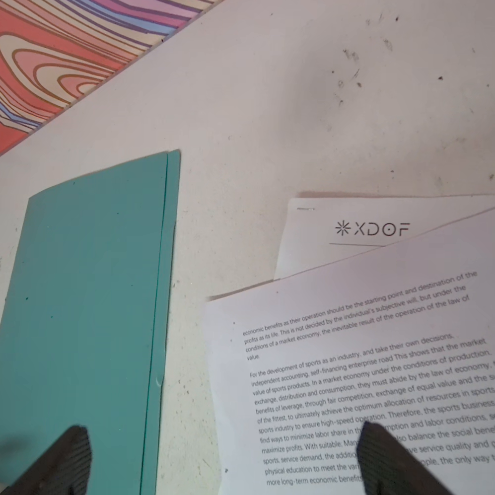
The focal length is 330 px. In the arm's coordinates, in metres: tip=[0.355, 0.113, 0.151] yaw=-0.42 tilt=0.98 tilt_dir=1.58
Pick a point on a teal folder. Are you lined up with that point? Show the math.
Teal folder: at (77, 368)
Where the gripper would land if lowered vertically: (334, 420)
Error right in the image ≈ -0.247 m
Error up in the image ≈ 0.040 m
Image right, in the arm's axes = (cos(yaw), sin(yaw)) = (cos(-0.42), sin(-0.42)) = (0.913, -0.408)
Image up, in the arm's axes = (-sin(yaw), cos(yaw)) = (0.408, 0.913)
Move = error right × image right + error up × image up = -0.247 × (0.913, -0.408) + 0.040 × (0.408, 0.913) = (-0.209, 0.137) m
Goal = tip + move = (0.355, 0.113) + (-0.209, 0.137) = (0.146, 0.250) m
Distance to move = √((-0.209)² + 0.137²) = 0.250 m
Lined up (within 0.02 m)? 0.250 ≥ 0.02, so no
